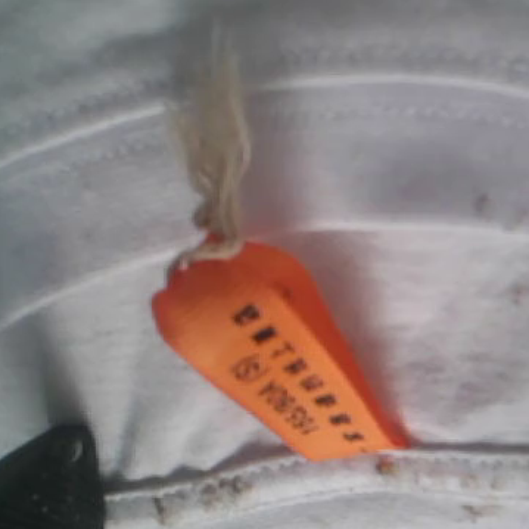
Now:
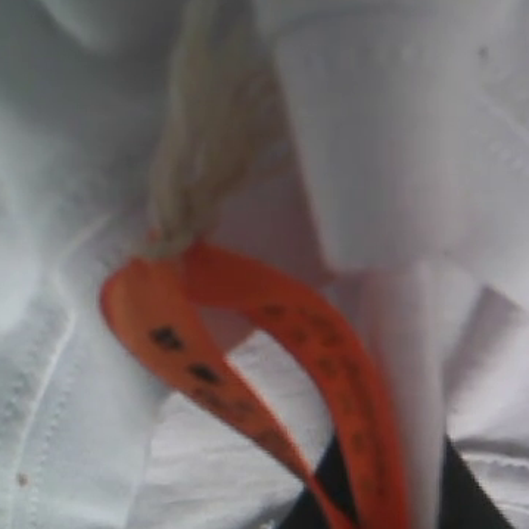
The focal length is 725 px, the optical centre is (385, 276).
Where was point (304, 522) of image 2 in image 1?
on the gripper
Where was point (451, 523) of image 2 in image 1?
on the gripper
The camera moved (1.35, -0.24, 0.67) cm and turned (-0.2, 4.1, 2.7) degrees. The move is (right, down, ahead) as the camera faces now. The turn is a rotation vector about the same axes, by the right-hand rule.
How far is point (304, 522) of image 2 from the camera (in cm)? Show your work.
In image 1: it moves with the camera, so can't triangulate
Estimated depth ~ 8.6 cm
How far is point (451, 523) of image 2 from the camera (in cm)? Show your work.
In image 1: it moves with the camera, so can't triangulate
Estimated depth ~ 8.5 cm
